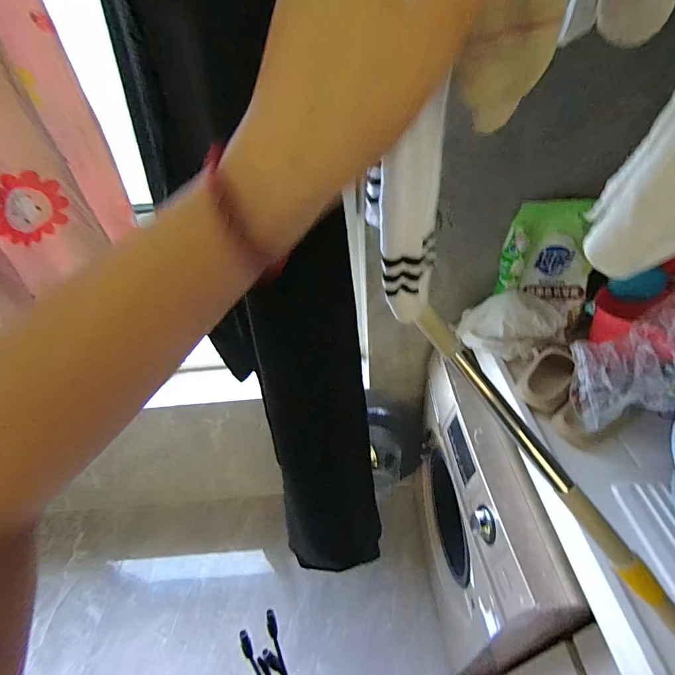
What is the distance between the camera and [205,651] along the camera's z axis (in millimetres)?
1204

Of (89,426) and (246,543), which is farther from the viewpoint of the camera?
(246,543)

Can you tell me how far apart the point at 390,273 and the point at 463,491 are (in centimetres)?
63.2

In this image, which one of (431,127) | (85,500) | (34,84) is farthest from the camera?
(85,500)

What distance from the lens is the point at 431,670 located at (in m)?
1.115

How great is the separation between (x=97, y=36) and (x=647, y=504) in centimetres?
97.7

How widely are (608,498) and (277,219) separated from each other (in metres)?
0.743

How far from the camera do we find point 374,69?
0.348ft

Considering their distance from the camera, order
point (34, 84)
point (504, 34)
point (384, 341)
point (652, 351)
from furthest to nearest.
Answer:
point (384, 341), point (652, 351), point (34, 84), point (504, 34)

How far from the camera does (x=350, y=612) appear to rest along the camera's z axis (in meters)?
1.241

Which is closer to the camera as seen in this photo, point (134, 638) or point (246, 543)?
point (134, 638)

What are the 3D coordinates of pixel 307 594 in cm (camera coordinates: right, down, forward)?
(-10.2, 89.0, 128.8)

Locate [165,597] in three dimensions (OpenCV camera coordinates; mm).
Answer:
(-623, 943, 1347)

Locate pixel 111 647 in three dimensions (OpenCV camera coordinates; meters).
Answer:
(-0.744, 1.021, 1.225)

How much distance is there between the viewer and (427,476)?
4.179 ft

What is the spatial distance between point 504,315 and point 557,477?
18.15 inches

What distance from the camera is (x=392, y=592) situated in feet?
4.178

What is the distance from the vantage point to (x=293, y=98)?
4.25 inches

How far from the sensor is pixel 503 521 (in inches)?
25.53

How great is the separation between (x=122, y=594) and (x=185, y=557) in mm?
249

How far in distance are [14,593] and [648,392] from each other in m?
0.781

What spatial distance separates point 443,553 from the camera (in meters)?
1.175

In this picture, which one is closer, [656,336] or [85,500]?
[656,336]
